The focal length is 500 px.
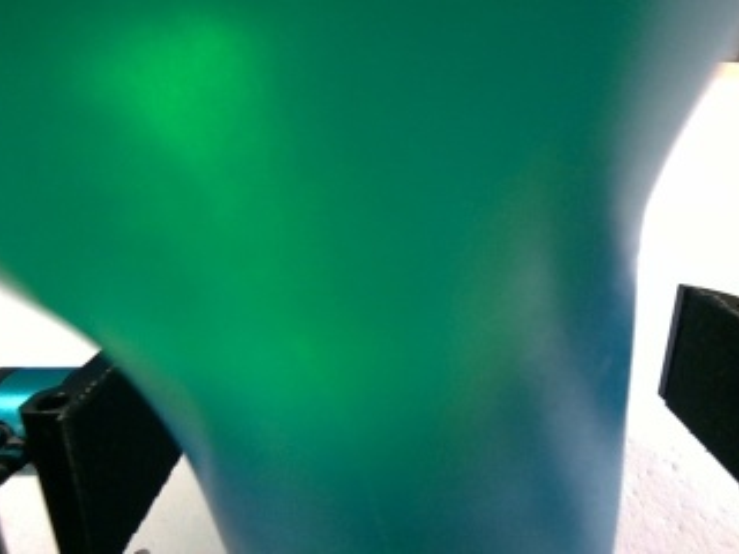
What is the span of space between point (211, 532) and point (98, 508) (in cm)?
8.9

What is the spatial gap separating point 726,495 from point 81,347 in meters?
0.235

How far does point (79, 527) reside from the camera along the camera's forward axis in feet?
0.215

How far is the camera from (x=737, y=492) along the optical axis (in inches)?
5.10

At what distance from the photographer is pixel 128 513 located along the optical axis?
0.249ft

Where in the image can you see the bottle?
(354, 278)

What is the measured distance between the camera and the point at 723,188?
228mm

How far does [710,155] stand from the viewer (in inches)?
9.84

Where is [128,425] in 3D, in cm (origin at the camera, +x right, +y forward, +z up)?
(-3.7, 7.7, -2.3)

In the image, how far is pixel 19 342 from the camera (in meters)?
0.224

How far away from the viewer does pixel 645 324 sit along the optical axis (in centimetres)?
17.5

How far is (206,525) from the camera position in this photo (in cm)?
14.8

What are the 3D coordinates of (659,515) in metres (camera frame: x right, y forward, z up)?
(0.076, 0.129, -0.063)
